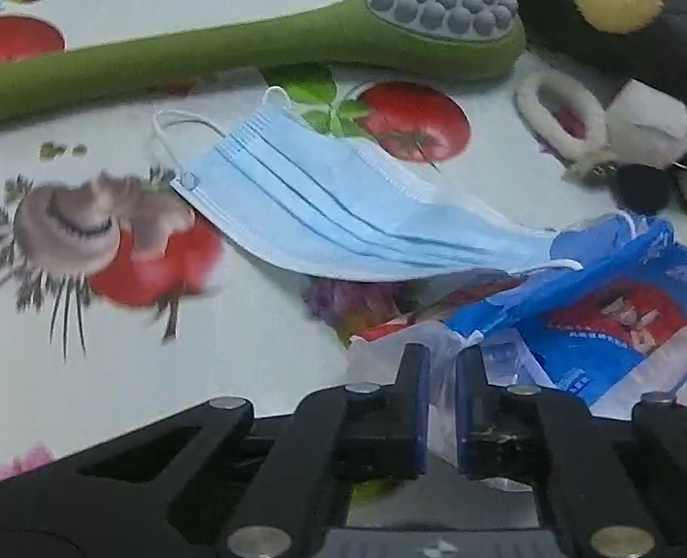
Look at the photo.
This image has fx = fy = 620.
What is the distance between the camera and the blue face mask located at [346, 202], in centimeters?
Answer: 27
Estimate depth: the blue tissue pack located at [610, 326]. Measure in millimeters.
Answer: 172
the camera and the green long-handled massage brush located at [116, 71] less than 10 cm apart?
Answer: no
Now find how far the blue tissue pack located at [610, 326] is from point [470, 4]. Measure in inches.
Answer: 10
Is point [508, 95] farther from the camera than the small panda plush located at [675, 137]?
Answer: yes
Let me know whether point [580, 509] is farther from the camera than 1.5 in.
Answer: yes
